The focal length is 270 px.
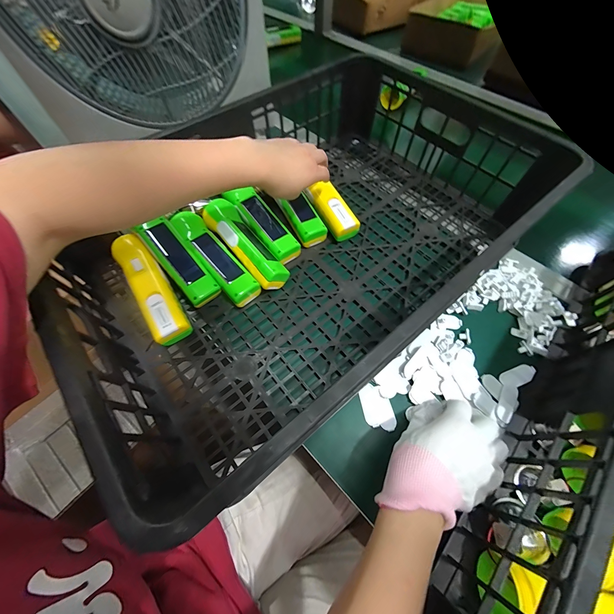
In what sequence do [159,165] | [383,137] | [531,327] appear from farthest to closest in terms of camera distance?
[383,137] > [531,327] > [159,165]

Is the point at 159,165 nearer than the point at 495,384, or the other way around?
the point at 159,165

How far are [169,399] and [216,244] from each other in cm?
21.5

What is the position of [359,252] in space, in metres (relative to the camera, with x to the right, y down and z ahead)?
(0.085, -0.086, 0.426)

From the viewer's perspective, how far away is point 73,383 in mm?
204

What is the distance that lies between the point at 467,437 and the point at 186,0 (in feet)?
2.133

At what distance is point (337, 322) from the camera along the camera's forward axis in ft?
1.199

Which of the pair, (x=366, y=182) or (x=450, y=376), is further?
(x=366, y=182)

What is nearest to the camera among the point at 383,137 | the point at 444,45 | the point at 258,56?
the point at 258,56

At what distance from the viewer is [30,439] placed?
2.012 feet

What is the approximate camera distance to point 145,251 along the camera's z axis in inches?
14.26

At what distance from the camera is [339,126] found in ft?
1.780

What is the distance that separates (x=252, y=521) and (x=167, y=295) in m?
0.319

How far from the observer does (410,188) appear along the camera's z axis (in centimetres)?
49.4

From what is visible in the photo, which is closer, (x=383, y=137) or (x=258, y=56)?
(x=258, y=56)

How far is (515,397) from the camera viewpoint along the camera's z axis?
12.56 inches

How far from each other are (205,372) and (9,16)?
0.541 metres

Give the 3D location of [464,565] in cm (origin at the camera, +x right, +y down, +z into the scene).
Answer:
(14.4, 23.7, 24.4)

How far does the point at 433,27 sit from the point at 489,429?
106.9cm

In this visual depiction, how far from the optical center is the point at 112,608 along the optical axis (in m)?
0.184

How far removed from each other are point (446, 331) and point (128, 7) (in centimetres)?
59.7

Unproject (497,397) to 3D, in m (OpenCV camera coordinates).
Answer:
(0.228, 0.108, 0.319)

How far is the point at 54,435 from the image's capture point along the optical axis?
622 mm
